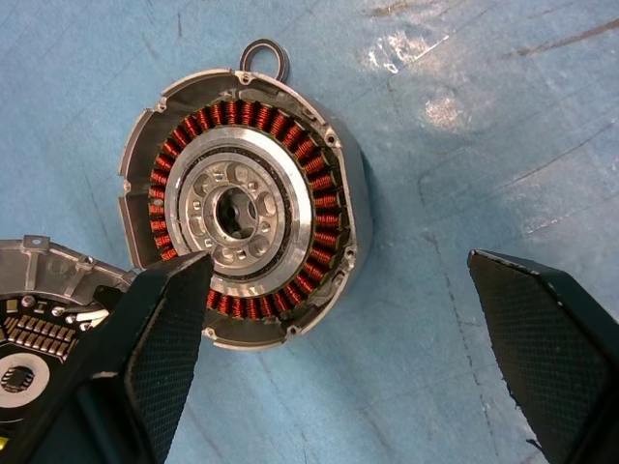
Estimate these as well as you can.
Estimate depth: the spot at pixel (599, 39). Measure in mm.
111 millimetres
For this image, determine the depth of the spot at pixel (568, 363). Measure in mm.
67 millimetres
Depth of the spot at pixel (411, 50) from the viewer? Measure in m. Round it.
0.13 metres
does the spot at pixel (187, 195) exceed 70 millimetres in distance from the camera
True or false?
true
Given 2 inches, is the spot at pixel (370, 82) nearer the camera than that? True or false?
false
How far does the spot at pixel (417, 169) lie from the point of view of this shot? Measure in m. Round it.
0.14 metres
